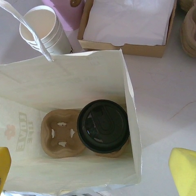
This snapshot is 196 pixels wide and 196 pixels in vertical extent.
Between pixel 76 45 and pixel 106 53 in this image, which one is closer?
pixel 106 53

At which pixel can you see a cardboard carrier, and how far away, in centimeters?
(59, 132), 39.2 centimeters

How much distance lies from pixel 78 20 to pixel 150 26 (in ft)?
0.638

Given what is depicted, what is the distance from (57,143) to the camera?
0.381 meters

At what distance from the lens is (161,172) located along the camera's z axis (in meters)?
0.350

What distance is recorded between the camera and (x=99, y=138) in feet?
0.818

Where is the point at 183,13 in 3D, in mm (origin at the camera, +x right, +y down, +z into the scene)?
(214, -210, 411)

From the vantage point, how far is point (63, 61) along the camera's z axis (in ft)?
0.550

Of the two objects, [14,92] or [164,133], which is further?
[164,133]

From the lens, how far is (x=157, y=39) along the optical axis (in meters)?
0.382

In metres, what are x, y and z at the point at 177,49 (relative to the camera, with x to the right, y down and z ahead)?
(0.193, -0.117, 0.400)

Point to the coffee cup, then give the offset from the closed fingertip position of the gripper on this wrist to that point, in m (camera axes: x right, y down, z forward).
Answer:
(102, 125), offset (0.012, 0.011, 0.161)

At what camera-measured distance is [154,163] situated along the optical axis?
357mm

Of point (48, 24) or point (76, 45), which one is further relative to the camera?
point (76, 45)

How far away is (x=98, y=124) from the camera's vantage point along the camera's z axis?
0.256 meters

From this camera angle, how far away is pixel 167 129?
0.366 metres

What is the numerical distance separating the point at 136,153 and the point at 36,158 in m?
0.259

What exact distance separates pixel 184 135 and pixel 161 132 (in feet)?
0.148

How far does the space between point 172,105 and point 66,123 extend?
0.837 ft
